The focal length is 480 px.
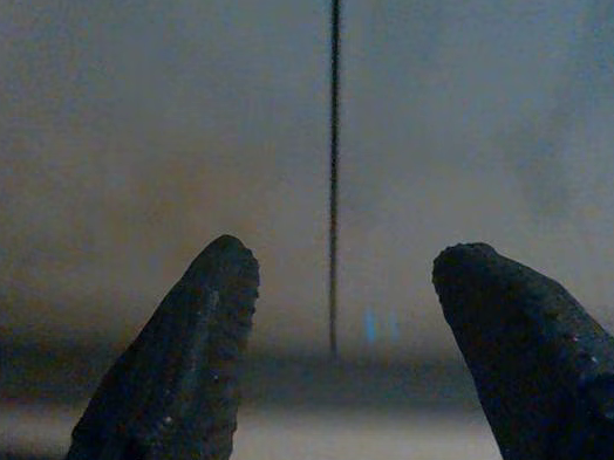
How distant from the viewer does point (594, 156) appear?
0.841ft

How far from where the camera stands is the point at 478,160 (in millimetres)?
266

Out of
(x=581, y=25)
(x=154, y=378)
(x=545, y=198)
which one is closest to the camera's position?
(x=154, y=378)

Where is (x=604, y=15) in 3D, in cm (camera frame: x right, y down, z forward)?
(11.7, -8.4, 18.1)

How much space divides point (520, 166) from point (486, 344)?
0.213 m

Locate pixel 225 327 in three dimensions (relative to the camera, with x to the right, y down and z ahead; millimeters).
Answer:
(-14, 16, 80)

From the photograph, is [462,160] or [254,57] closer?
[254,57]

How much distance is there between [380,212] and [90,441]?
0.904 feet

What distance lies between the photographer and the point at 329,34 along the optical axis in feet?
0.650

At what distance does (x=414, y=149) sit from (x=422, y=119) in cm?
2.4

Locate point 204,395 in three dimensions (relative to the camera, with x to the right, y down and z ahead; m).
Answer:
(-0.015, 0.024, 0.069)

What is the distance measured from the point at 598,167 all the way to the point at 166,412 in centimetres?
28.2

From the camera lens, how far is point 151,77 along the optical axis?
223mm

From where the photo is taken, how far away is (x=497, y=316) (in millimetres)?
79

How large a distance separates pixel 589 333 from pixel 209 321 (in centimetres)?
5.6

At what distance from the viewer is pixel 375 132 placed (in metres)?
0.251

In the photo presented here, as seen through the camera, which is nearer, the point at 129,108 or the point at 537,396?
the point at 537,396

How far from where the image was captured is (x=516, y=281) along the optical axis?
0.252ft

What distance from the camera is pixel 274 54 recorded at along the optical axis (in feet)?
0.684

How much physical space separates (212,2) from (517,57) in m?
0.130

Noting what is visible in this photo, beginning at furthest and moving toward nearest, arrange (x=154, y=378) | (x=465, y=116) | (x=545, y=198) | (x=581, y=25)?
1. (x=545, y=198)
2. (x=465, y=116)
3. (x=581, y=25)
4. (x=154, y=378)

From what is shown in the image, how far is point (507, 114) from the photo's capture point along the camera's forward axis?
231 millimetres

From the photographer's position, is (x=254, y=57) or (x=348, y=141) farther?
(x=348, y=141)
